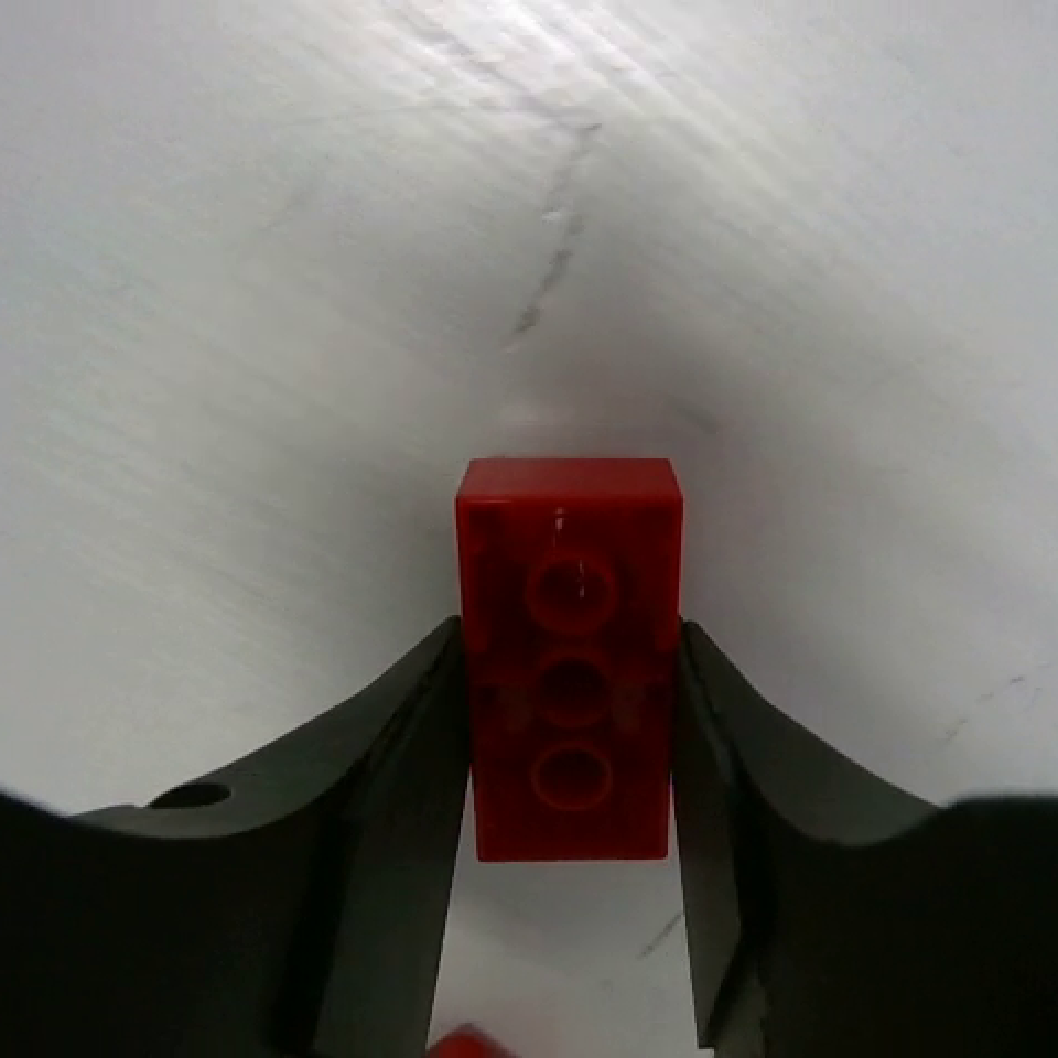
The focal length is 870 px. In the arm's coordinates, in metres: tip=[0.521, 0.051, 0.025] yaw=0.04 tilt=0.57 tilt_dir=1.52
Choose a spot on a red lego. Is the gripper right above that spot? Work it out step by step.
Red lego: at (569, 541)
Where the gripper would land: (574, 638)
Gap right in the picture ~ -0.001 m
Gap up in the picture ~ 0.024 m
Picture right, in the arm's axes = (cos(yaw), sin(yaw)) = (cos(0.04), sin(0.04)) = (0.999, 0.040)
Picture up, in the arm's axes = (-sin(yaw), cos(yaw)) = (-0.040, 0.999)
Move = gap right * picture right + gap up * picture up = -0.001 * (0.999, 0.040) + 0.024 * (-0.040, 0.999) = (-0.002, 0.024) m
Goal = tip + move = (0.521, 0.051) + (-0.002, 0.024) = (0.519, 0.075) m
Distance to move = sqrt((-0.002)**2 + 0.024**2) = 0.024 m
Lined up (within 0.02 m)? 0.024 >= 0.02, so no
